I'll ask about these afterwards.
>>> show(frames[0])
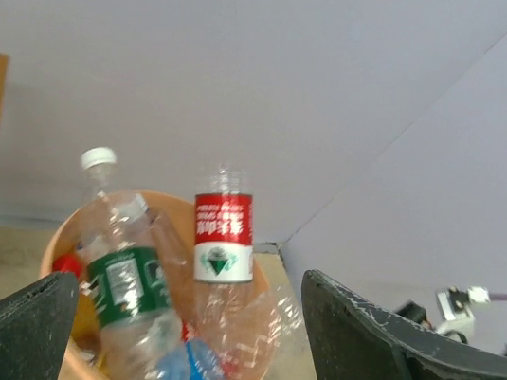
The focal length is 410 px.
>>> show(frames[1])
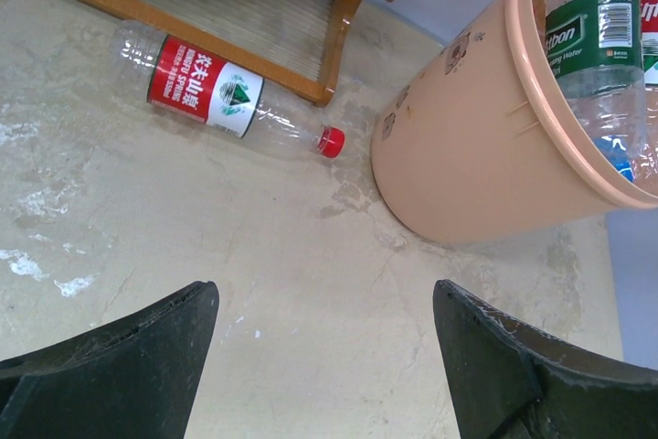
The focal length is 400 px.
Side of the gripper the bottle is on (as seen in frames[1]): left
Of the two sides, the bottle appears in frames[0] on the left.
